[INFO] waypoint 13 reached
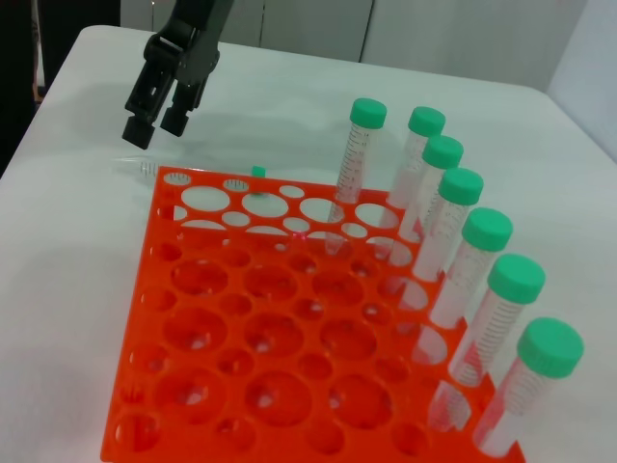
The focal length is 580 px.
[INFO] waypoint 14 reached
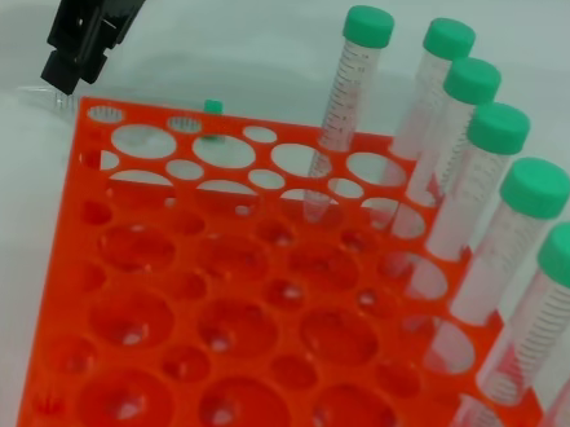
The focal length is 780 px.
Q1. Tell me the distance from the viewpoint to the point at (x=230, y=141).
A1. about 15.3 in

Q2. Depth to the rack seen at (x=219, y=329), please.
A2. about 11.3 in

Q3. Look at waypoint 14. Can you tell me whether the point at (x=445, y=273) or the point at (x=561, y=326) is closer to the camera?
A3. the point at (x=561, y=326)

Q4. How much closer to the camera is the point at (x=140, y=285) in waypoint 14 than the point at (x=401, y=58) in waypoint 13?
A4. 52.1 in

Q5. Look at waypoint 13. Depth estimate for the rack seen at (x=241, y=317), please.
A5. about 11.3 in

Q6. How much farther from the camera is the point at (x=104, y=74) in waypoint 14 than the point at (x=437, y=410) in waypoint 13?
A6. 8.8 in

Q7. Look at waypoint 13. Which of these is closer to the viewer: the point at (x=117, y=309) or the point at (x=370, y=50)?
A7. the point at (x=117, y=309)

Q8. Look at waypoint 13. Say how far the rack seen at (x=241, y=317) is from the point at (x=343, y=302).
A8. about 2.6 in

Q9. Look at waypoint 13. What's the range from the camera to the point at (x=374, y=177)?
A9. about 21.8 in

